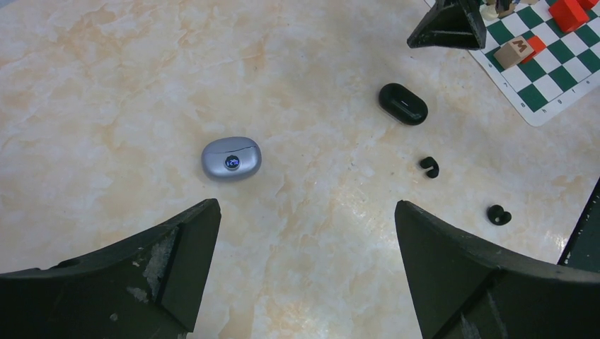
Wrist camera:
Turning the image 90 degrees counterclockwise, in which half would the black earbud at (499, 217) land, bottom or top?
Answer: Top
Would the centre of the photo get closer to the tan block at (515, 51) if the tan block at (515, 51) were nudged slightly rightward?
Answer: No
